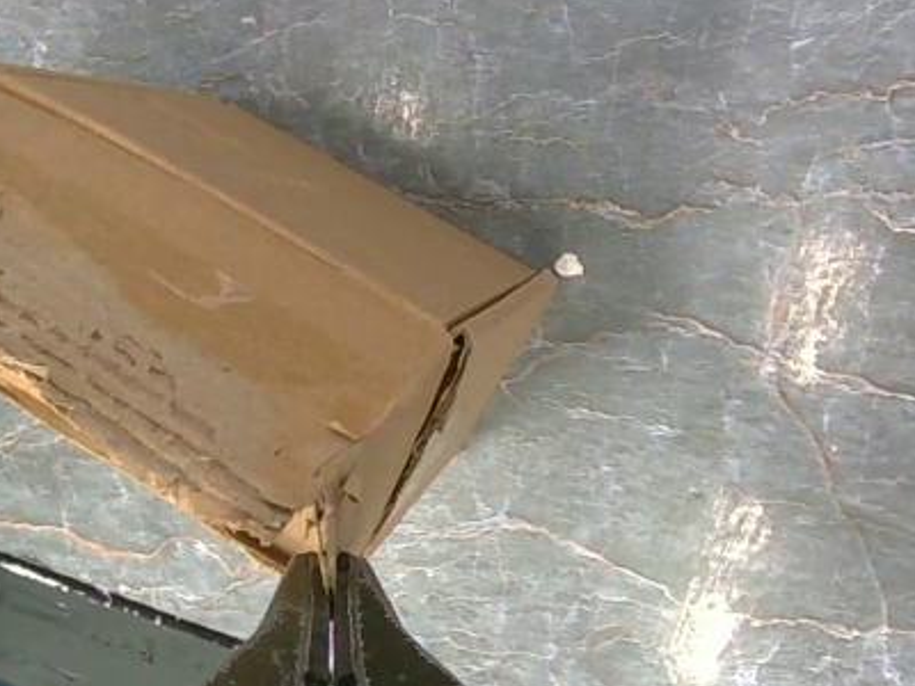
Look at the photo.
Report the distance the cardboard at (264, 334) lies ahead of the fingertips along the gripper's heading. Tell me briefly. 0.9in from the fingertips.
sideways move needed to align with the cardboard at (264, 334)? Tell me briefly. Around 0.4in left.
